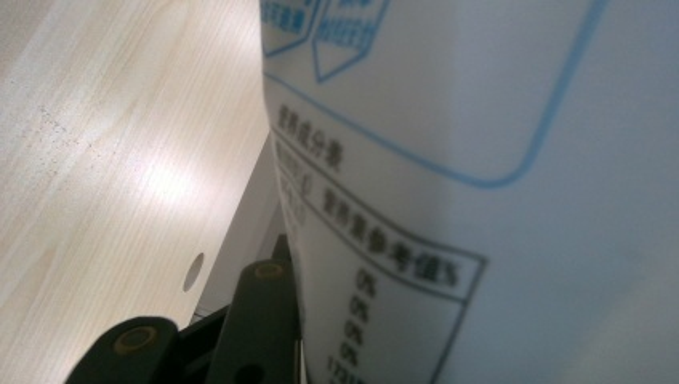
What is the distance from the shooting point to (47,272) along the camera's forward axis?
0.163m

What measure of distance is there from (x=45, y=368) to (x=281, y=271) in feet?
0.621

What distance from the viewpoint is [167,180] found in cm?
25.3

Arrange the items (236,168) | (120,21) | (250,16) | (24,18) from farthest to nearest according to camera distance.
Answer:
(236,168) > (250,16) > (120,21) > (24,18)

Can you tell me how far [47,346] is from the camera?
0.593 feet

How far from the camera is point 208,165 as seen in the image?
1.073ft

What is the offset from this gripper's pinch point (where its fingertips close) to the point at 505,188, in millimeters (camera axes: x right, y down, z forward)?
(14, -7, -65)

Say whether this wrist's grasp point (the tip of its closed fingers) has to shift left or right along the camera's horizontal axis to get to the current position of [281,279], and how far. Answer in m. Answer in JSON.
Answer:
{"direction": "left", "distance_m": 0.023}

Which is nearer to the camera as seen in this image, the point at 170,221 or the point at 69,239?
the point at 69,239

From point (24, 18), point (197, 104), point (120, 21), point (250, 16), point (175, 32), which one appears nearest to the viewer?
point (24, 18)

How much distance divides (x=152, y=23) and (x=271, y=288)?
17.0cm

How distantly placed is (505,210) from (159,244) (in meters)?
0.284

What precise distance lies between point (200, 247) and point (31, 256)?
23.4 centimetres

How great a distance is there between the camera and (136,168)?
0.209 m

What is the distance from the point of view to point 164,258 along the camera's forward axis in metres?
0.294

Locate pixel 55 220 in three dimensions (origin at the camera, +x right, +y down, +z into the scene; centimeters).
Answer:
(-12.9, 1.3, 15.7)

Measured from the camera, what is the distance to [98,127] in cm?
16.6

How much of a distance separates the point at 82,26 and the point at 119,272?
0.509ft

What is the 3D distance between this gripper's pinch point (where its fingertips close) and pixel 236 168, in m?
0.332

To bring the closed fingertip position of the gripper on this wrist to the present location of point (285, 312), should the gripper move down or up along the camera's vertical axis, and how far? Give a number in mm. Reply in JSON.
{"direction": "down", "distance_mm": 19}

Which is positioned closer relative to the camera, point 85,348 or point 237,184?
point 85,348

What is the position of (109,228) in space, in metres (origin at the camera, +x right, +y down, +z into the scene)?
(-0.133, 0.021, 0.201)

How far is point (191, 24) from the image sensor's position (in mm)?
218

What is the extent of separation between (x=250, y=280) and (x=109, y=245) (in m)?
0.169

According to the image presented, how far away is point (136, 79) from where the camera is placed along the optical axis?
18.3 cm

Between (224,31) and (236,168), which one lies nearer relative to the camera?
(224,31)

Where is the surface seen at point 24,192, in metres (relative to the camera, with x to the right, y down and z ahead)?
(-0.125, 0.000, 0.137)
